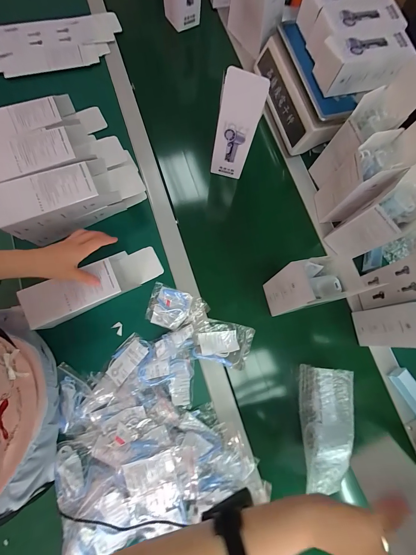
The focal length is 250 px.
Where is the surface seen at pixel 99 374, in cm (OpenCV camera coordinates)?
(-20.4, 18.3, 47.9)

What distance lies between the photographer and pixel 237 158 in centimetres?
54.8

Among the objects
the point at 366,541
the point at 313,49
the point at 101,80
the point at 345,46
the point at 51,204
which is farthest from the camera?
the point at 101,80

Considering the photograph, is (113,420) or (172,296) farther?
(172,296)

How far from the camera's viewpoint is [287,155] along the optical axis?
2.034 feet

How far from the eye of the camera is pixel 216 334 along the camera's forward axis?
1.678 feet

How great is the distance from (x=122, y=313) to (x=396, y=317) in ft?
1.618

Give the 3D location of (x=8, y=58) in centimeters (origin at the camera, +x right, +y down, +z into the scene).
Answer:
(-49.0, -53.9, 62.5)

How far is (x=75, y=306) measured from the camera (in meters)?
0.443

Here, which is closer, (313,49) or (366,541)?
(366,541)

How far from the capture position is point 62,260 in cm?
41.1

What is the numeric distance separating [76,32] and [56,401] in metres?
0.881

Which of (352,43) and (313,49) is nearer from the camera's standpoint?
(352,43)

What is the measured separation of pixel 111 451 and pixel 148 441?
0.063 meters

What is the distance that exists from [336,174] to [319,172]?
0.065 m

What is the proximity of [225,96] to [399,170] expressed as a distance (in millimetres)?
310

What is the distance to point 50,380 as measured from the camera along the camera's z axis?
428 mm

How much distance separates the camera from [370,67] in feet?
1.609

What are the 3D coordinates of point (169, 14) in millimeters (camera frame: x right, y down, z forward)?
(-108, -749, 723)

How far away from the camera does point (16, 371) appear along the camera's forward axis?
327mm

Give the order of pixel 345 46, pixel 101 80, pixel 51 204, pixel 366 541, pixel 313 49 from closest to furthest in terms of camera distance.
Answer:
pixel 366 541 → pixel 51 204 → pixel 345 46 → pixel 313 49 → pixel 101 80

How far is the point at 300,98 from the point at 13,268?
0.661 m

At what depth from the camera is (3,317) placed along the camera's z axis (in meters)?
0.446
